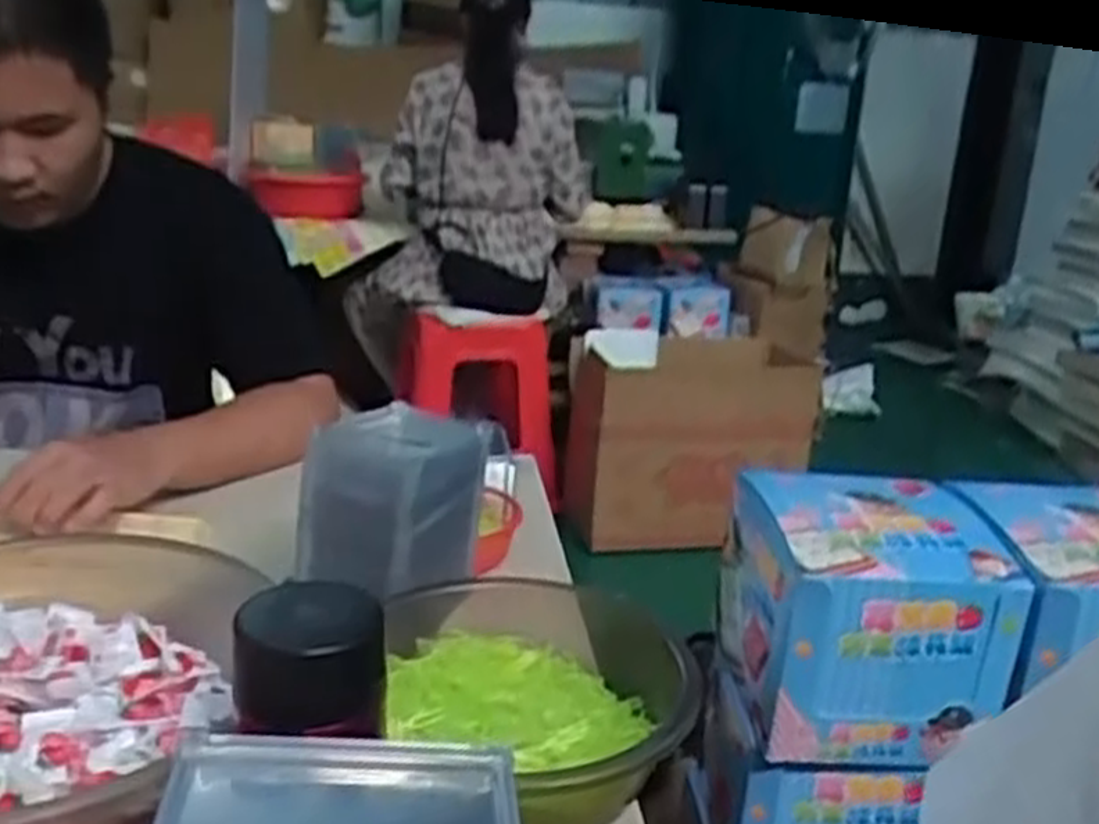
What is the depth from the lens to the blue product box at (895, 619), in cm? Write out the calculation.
Edge pixels: (718, 609), (1031, 609)
Real size across the line of sight: about 20.7 cm
Size in the image = 1031 - 718 = 313 px
Focal length: about 1100 px
Distance = focal length * real size / size in the image = 1100 * 20.7 / 313 = 72.7 cm
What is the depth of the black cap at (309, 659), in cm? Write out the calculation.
Edge pixels: (309, 580), (309, 735)
Real size across the line of sight: about 7.0 cm
Size in the image = 735 - 580 = 155 px
Distance = focal length * real size / size in the image = 1100 * 7.0 / 155 = 49.7 cm
